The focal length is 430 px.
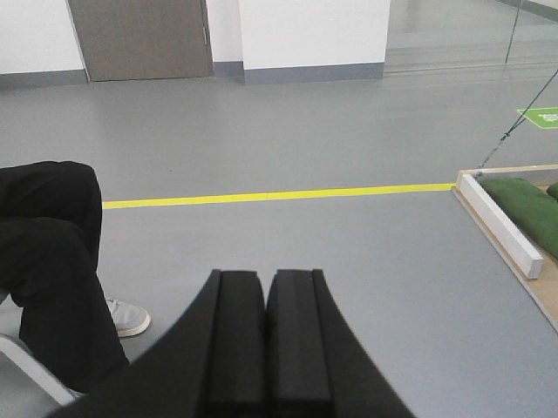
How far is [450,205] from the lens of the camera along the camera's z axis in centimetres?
165.0

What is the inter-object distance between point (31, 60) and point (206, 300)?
138.23 inches

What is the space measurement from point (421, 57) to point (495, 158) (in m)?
1.327

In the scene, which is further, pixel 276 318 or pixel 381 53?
pixel 381 53

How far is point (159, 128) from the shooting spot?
2.410m

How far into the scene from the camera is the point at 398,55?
302.6 centimetres

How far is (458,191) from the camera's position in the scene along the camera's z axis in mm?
1725

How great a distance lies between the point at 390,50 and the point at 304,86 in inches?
26.82

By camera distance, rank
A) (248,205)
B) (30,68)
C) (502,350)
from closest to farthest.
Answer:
(502,350) < (248,205) < (30,68)

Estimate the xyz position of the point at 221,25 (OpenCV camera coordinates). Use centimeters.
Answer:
(-32.8, -112.8, 296.1)

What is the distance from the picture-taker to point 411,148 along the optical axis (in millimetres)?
2061

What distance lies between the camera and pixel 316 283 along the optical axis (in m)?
0.123

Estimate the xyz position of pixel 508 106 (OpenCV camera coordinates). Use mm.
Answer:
(1336, -469, 2434)

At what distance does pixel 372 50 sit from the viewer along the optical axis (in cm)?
285.1

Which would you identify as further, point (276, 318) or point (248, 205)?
point (248, 205)

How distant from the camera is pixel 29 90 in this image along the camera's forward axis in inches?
121.65

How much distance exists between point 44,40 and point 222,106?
141.6 cm

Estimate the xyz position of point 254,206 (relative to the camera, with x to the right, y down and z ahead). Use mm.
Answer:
(-62, 66, 1708)

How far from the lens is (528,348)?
3.633 ft

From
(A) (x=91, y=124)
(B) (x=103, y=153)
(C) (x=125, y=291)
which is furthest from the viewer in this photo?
(A) (x=91, y=124)

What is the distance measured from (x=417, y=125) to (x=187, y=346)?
2344 millimetres

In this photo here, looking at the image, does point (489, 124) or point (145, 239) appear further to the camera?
point (489, 124)

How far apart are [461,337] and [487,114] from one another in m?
1.593
